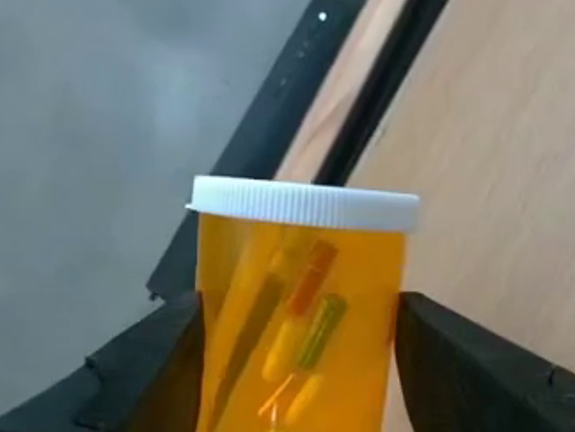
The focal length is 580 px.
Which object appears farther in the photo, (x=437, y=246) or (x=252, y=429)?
(x=437, y=246)

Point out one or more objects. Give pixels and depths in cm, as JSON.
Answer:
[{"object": "orange medicine bottle", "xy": [297, 360], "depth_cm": 9.4}]

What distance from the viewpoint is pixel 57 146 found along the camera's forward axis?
1.310m

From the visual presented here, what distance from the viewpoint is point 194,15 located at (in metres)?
1.270

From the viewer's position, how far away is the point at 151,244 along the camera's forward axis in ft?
3.984

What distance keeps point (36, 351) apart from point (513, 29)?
4.253 feet

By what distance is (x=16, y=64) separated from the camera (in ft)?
4.508

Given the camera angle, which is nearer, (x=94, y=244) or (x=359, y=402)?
(x=359, y=402)

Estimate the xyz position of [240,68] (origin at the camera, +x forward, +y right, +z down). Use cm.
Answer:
(122.4, -10.2, -31.4)

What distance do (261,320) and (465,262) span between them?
0.083 metres

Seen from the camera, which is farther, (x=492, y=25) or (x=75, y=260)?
(x=75, y=260)

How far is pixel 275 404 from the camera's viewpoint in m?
0.094

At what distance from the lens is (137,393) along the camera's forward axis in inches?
2.56

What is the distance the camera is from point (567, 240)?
0.503ft

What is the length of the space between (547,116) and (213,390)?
11.7 cm

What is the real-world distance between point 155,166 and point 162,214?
4.26 inches

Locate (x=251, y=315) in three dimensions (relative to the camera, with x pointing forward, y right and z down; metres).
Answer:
(0.094, -0.006, 0.016)

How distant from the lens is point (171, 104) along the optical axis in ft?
4.106
